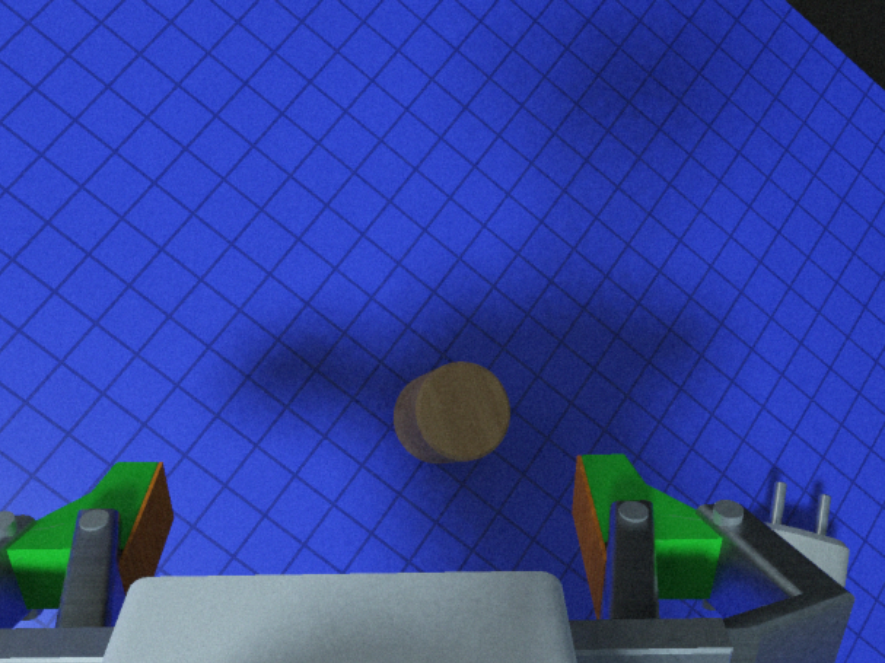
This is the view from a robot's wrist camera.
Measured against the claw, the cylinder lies right.
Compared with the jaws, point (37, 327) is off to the left.
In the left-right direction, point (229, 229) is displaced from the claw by 5.4 cm to the left.
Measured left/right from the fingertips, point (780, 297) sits 15.2 cm to the right.
